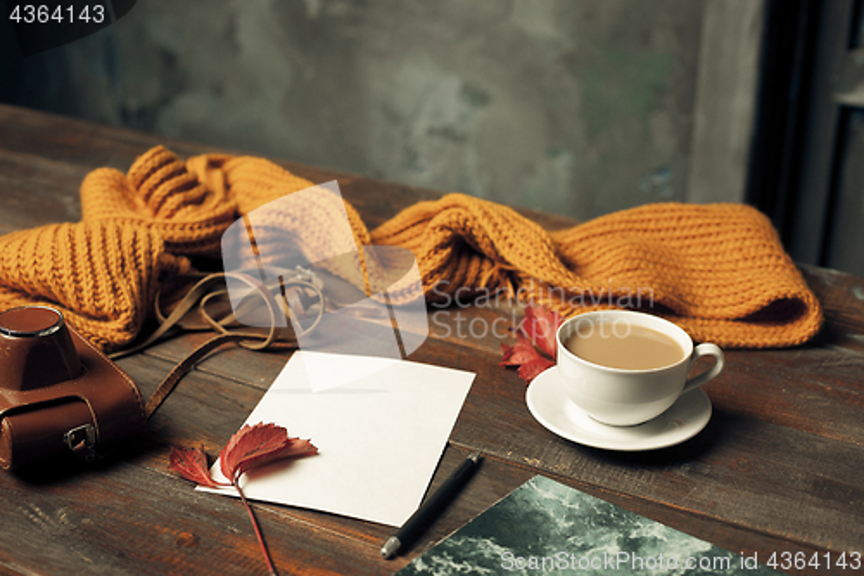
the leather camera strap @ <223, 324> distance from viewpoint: 98 cm
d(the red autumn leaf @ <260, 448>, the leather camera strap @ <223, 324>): 22 cm
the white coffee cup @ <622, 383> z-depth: 77 cm
